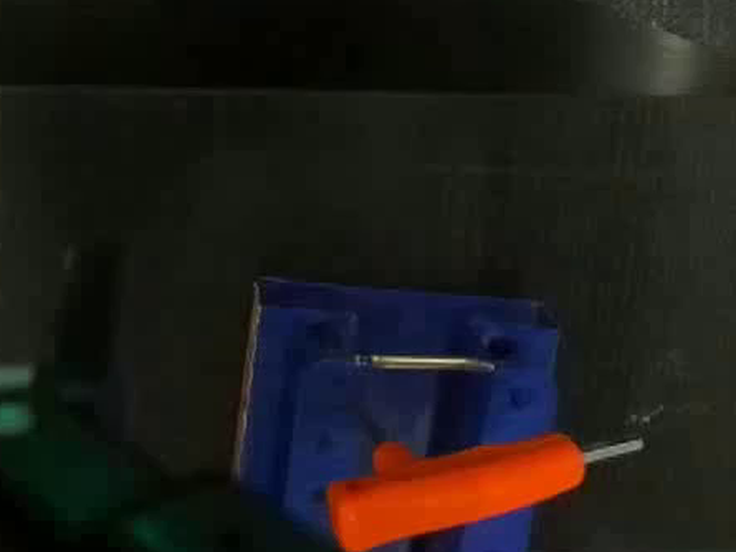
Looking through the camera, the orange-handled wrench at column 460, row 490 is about 40.8 centimetres away.
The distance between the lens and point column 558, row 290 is 56.9 centimetres.
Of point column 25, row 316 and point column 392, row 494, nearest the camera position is point column 392, row 494.
